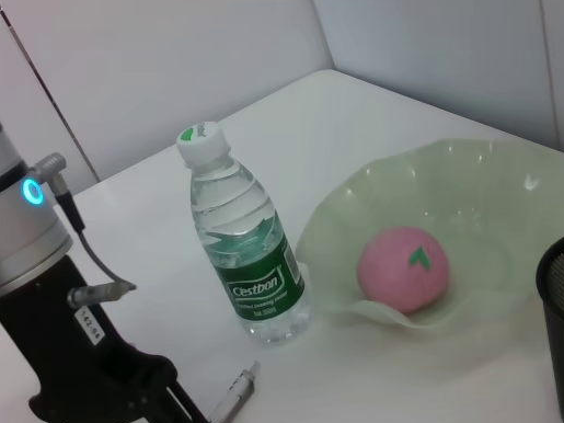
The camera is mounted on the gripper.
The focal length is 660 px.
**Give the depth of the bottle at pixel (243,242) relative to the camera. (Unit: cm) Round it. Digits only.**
47

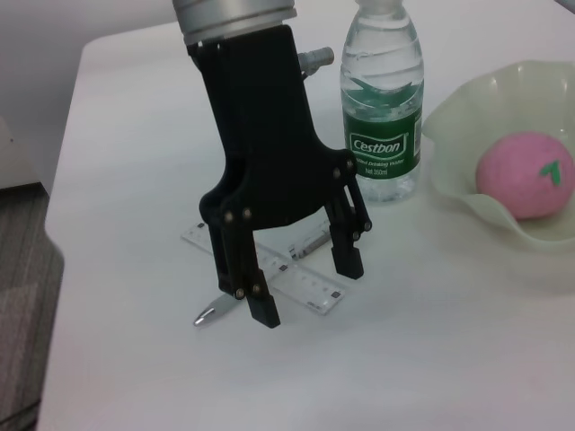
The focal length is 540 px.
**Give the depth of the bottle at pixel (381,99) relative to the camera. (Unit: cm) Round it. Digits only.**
38

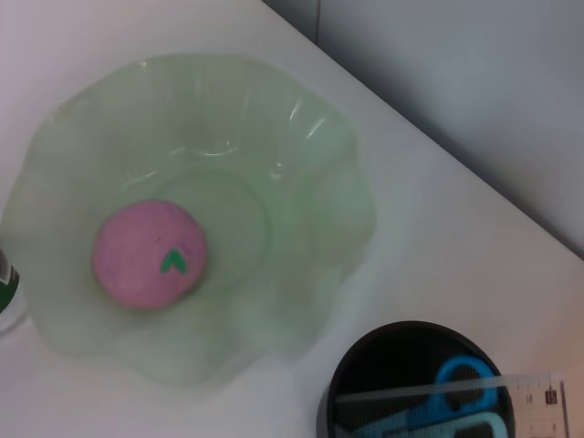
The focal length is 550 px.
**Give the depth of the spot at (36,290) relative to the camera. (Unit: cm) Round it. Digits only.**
31

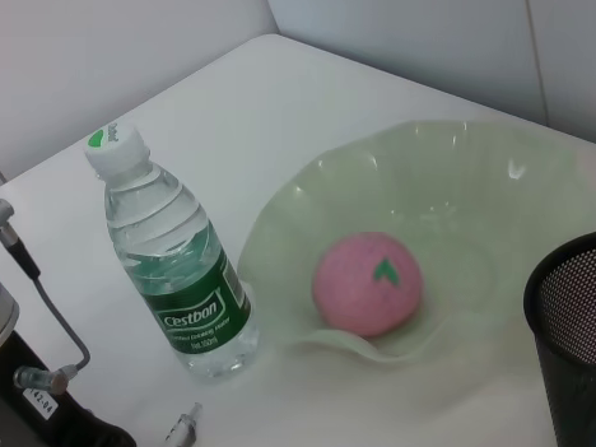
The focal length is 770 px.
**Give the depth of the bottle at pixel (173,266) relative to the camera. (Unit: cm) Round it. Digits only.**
45

